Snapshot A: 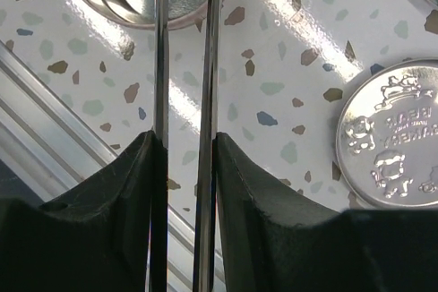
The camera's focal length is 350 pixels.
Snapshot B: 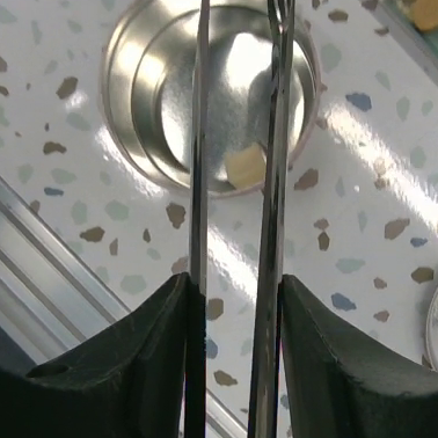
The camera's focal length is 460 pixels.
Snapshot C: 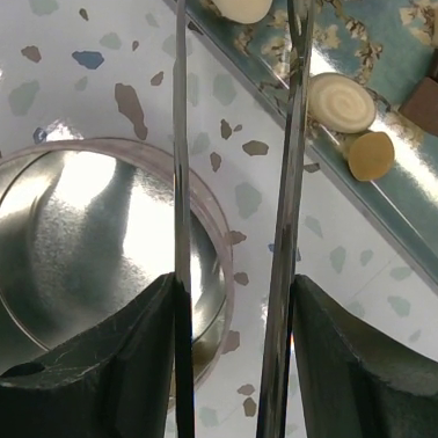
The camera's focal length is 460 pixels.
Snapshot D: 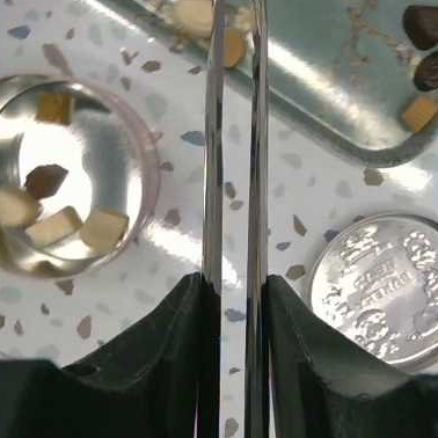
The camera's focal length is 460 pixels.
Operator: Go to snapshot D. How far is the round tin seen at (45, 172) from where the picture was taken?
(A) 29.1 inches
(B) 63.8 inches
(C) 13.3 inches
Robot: (C) 13.3 inches
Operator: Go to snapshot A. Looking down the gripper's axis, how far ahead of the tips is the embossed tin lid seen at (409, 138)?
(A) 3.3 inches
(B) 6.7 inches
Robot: (A) 3.3 inches
